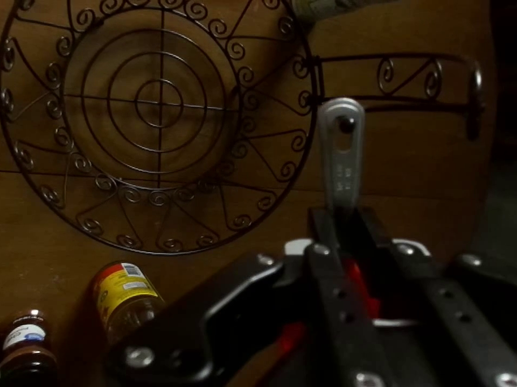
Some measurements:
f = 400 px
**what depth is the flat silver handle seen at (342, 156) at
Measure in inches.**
6.1

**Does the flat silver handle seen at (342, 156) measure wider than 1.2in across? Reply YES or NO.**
NO.

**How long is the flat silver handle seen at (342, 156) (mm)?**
44

